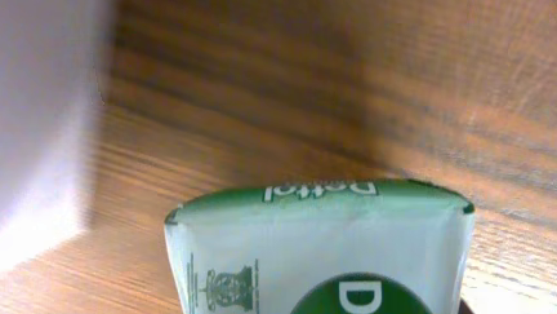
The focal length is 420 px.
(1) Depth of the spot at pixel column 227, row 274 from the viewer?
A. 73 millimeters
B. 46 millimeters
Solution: A. 73 millimeters
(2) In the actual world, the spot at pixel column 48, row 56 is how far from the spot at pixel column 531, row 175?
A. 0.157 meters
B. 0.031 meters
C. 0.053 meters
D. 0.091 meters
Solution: A. 0.157 meters
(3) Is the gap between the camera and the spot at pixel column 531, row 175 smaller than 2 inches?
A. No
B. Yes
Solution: A. No
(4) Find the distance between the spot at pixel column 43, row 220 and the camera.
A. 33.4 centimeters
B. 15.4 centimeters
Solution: B. 15.4 centimeters
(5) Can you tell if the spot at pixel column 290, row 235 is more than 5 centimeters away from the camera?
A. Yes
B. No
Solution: A. Yes
